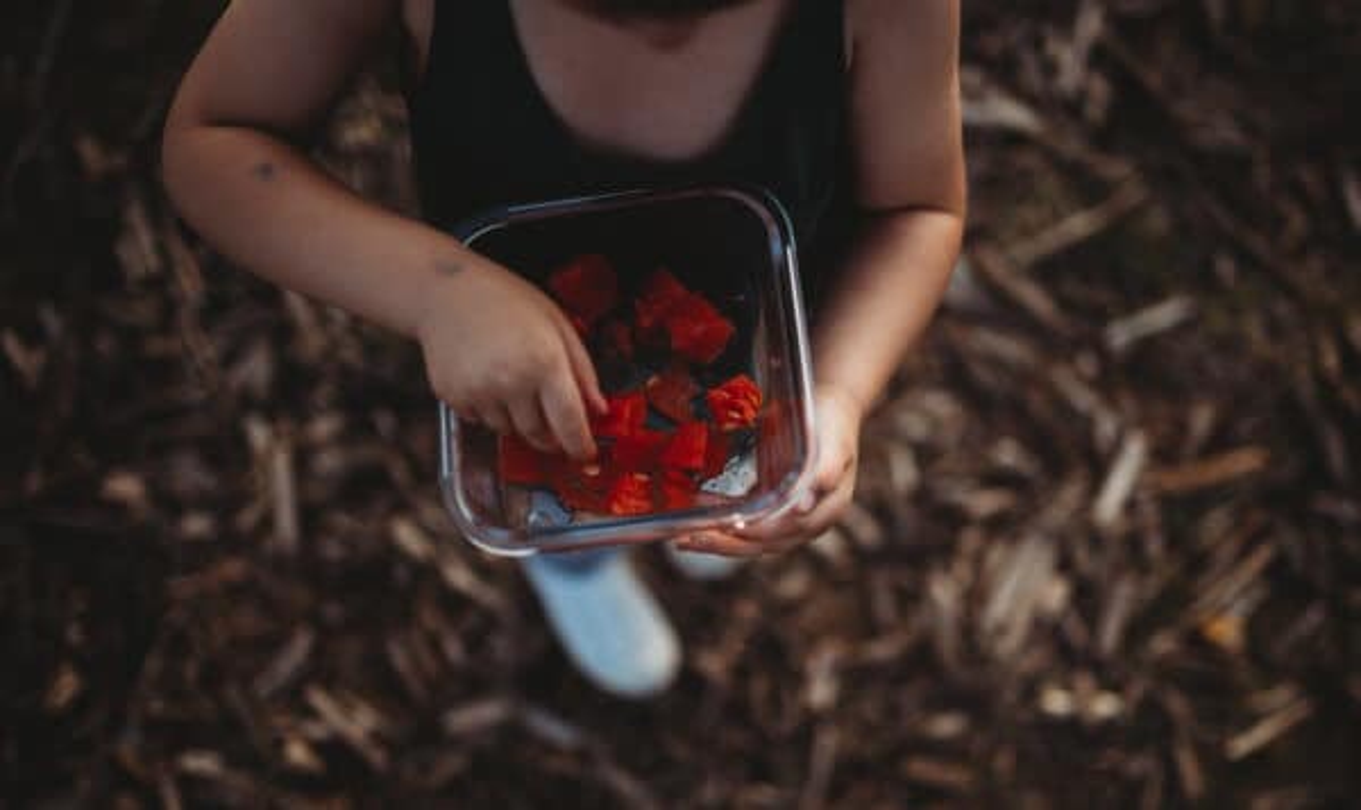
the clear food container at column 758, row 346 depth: 59.7 cm
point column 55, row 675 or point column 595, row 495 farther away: point column 55, row 675
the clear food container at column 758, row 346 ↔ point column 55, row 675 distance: 53.0 cm
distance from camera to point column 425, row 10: 54.2 cm
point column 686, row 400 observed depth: 58.6 cm
